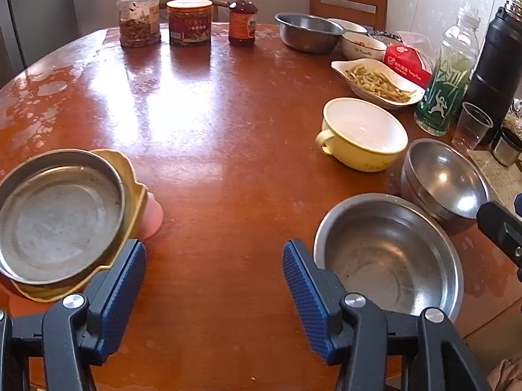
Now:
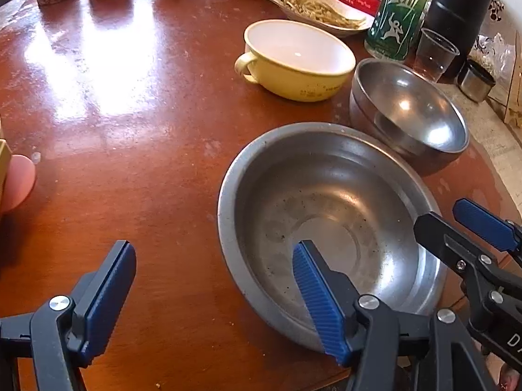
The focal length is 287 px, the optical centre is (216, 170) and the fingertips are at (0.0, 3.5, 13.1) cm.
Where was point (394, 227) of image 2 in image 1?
[426, 273]
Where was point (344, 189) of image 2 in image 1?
[392, 244]
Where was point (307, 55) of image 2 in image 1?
[370, 132]
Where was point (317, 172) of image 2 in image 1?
[374, 230]
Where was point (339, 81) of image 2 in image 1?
[394, 157]
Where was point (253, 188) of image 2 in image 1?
[331, 241]
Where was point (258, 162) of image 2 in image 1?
[337, 222]
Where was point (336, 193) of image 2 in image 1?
[386, 246]
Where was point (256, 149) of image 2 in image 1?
[337, 213]
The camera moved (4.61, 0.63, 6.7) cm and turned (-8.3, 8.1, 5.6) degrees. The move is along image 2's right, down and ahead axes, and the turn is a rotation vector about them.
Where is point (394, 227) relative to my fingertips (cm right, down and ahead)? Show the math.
In image 1: (426, 273)
Lens distortion: too large to triangulate
Depth by eye ≈ 17.2 cm
Right of the camera ≈ 12.5 cm
Down from the camera ≈ 4.1 cm
Offset = (right, down, depth) - fingertips = (12.5, 4.1, 17.2) - (0.0, 3.5, 13.1) = (12.5, 0.6, 4.1) cm
Would closing now pinch that exact spot? no
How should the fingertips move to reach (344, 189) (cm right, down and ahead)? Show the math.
In image 1: (392, 244)
Lens distortion: too large to triangulate
Depth by eye ≈ 19.3 cm
Right of the camera ≈ 9.2 cm
Down from the camera ≈ 1.4 cm
Offset = (right, down, depth) - fingertips = (9.2, 1.4, 19.3) - (0.0, 3.5, 13.1) = (9.2, -2.1, 6.2) cm
Would closing now pinch that exact spot? no
